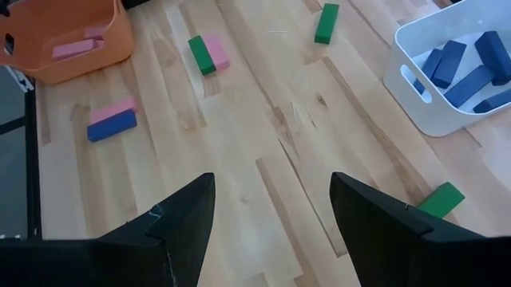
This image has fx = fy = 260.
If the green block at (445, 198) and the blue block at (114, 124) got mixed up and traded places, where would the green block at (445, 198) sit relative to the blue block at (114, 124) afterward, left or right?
Left.

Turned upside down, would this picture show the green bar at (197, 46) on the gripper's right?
Yes.

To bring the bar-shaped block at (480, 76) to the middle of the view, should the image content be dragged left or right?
Left.

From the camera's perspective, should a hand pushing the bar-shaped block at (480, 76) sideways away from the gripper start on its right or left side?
Left.

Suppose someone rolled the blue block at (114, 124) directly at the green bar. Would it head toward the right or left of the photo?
Right.

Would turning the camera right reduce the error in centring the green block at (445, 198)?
Yes.

